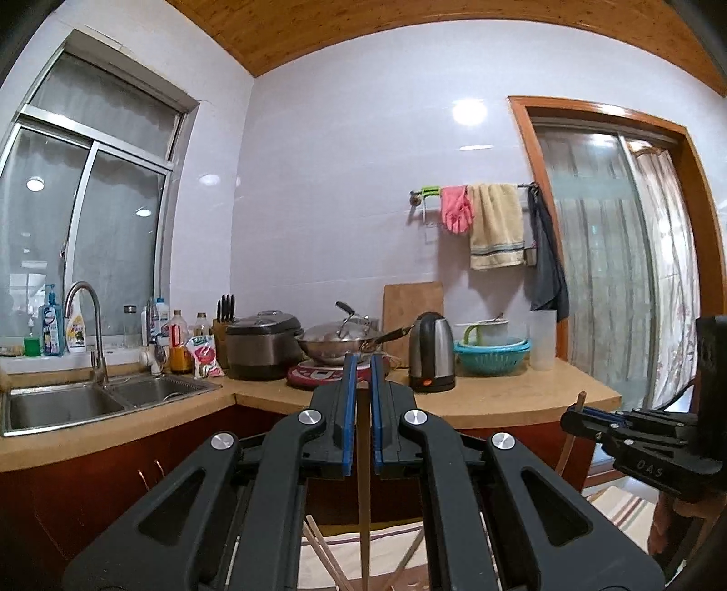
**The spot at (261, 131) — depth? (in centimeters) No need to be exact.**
Around 157 cm.

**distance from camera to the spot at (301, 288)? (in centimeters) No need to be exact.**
139 cm or so.

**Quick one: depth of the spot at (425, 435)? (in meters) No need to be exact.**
Its depth is about 0.07 m.

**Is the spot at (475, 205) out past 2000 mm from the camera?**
no

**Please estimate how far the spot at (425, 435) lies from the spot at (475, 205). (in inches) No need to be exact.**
Looks like 44 in.

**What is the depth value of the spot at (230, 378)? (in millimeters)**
Somewhere near 982 mm.

